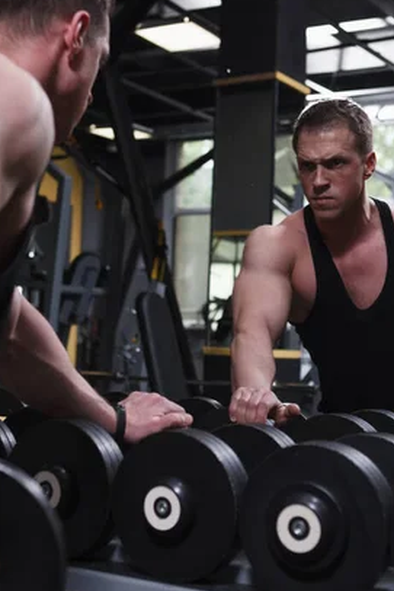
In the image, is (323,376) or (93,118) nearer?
(323,376)

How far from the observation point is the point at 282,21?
4.76 metres

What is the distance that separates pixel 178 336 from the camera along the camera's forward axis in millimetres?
5161

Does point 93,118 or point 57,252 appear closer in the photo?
point 57,252

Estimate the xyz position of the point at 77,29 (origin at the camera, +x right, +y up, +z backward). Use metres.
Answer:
(-0.15, 0.33, -1.19)

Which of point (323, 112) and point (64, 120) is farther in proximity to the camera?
point (323, 112)

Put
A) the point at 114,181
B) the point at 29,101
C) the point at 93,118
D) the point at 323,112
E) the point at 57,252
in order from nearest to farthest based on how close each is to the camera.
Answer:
1. the point at 29,101
2. the point at 323,112
3. the point at 57,252
4. the point at 114,181
5. the point at 93,118

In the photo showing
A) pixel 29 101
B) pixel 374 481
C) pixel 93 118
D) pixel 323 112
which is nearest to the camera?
pixel 29 101

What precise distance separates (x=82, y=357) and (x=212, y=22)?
3.16 meters

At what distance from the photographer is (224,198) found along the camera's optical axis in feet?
15.9

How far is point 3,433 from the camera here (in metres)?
1.64

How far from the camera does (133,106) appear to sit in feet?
30.9

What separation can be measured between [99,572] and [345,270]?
1.04 metres

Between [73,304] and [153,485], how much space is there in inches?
210

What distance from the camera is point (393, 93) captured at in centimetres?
845

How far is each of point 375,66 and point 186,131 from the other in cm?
268

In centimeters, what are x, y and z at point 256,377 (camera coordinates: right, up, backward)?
(13, -18, -206)

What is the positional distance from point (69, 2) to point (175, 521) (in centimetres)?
71

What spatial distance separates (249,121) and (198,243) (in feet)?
17.7

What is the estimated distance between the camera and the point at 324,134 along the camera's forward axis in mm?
2097

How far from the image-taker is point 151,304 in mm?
4004

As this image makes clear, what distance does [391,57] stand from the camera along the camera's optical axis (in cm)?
744

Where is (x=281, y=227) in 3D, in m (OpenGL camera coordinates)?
(0.20, 0.16, -2.27)
